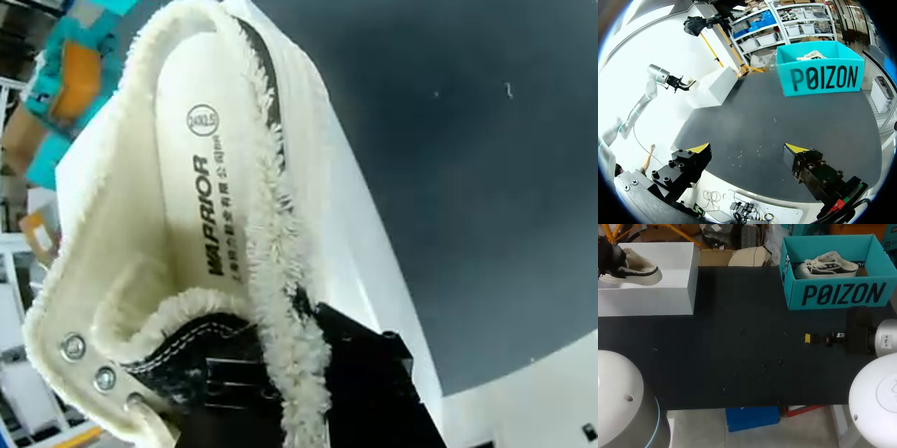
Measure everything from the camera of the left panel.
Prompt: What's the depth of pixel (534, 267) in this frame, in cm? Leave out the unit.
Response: 22.0

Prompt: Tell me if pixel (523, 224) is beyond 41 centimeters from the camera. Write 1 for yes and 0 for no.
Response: 0

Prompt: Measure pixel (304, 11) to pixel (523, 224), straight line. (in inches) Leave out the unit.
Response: 12.9

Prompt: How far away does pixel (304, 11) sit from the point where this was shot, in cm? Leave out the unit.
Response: 29.8

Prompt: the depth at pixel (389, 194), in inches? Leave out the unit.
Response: 10.7

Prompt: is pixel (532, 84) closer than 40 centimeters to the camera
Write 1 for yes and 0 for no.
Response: 1

